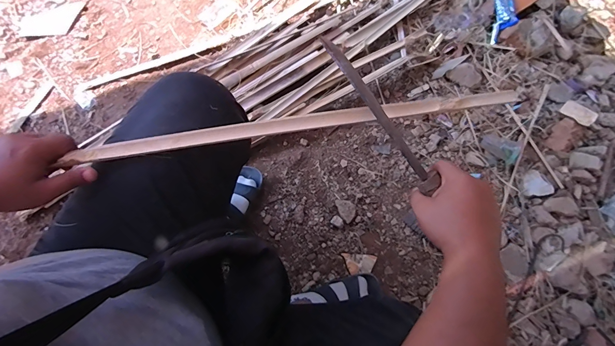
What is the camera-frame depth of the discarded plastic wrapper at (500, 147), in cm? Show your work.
Opposite edges: (480, 142), (518, 154)
Physical span parallel to the image plane ≈ 10.7 cm
Span in the image = √((518 - 480)² + (154 - 142)²) = 40 px
Focal length ≈ 320 px
Distance = focal length · physical span / span in the image = 320 · 10.7 / 40 = 85.6 cm
